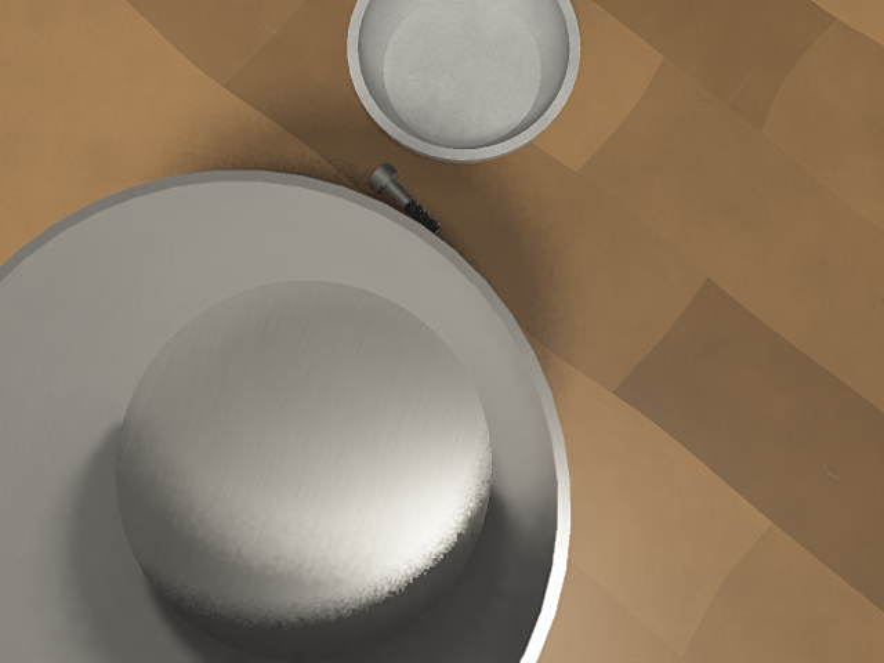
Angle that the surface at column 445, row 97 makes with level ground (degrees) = 0
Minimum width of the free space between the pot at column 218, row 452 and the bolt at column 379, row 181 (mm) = 24
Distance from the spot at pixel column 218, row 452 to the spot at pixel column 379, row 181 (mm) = 114
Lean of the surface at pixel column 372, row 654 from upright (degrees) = 12
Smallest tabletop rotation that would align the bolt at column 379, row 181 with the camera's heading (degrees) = 45
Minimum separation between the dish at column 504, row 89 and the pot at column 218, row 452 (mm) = 44
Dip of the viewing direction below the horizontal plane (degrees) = 85
